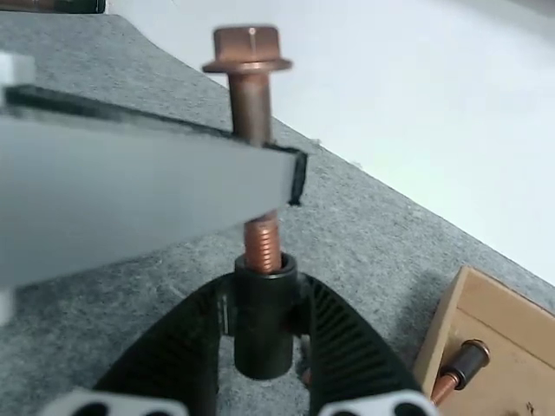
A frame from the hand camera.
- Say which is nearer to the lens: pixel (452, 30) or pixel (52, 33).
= pixel (452, 30)
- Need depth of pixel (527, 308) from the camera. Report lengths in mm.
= 306
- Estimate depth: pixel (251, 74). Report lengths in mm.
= 96
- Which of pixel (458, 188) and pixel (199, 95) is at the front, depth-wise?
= pixel (458, 188)
